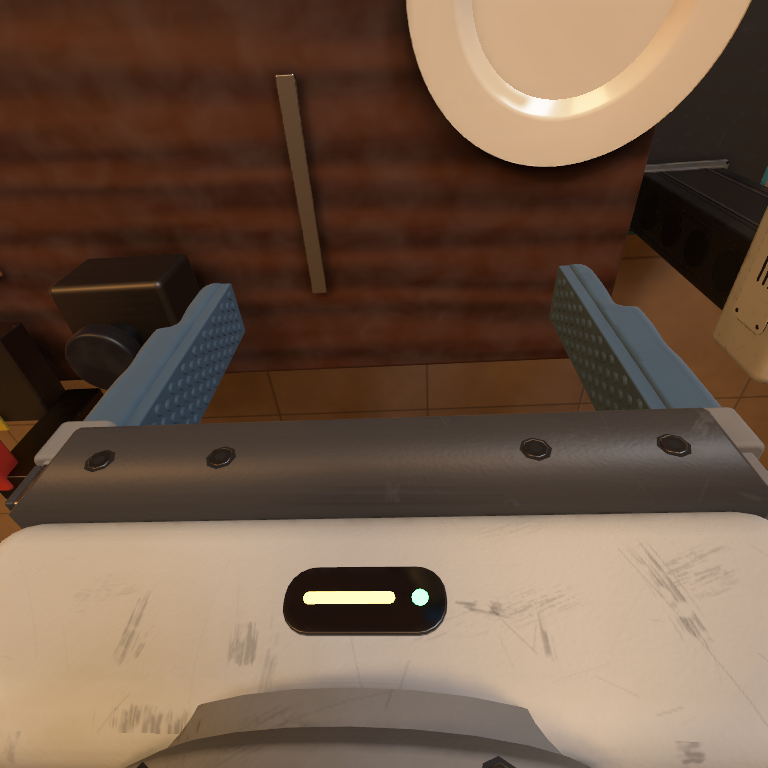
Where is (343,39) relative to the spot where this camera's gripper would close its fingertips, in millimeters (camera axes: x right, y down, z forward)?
(-39, -276, 243)

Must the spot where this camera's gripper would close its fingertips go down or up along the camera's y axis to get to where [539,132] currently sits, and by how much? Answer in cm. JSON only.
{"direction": "up", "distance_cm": 20.8}

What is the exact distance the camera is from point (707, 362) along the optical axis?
4.994ft

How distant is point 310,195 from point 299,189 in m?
0.012

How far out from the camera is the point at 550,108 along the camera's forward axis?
0.425m

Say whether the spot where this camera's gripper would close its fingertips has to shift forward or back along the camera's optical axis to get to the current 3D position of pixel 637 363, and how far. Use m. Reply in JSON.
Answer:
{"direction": "back", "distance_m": 0.055}

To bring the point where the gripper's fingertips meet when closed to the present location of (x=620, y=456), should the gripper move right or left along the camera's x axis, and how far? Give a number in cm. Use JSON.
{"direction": "right", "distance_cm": 3.3}

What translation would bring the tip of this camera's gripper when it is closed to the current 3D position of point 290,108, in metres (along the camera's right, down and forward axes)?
(-0.091, -0.231, 0.270)

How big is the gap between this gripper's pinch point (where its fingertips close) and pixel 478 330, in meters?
0.443

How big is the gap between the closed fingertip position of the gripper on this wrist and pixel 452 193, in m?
0.371

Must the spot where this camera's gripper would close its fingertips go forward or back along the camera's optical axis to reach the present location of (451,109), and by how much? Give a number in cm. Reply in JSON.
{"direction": "forward", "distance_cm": 25.9}

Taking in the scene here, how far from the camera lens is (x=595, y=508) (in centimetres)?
6.3

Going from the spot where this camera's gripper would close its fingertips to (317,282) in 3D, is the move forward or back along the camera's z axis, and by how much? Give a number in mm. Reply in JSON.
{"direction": "forward", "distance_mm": 380}

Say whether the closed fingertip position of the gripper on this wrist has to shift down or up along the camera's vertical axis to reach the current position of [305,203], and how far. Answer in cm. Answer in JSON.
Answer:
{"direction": "up", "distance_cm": 16.2}

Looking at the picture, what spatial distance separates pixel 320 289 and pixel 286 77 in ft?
0.695

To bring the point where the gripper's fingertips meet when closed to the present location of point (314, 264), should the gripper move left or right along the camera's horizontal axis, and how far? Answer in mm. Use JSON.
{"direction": "left", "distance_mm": 83}

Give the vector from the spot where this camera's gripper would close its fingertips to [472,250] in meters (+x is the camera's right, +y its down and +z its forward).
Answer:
(0.098, -0.123, 0.360)

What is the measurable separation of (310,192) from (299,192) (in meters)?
0.012

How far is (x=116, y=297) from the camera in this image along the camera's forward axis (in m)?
0.457

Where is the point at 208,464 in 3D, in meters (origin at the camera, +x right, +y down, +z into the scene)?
(-0.028, 0.013, 0.074)
